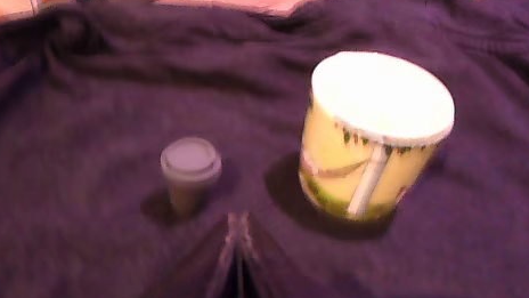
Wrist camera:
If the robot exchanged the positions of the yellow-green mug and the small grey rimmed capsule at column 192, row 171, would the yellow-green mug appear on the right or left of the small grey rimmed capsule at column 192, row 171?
left
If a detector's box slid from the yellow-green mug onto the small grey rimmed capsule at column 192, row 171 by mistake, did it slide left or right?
left
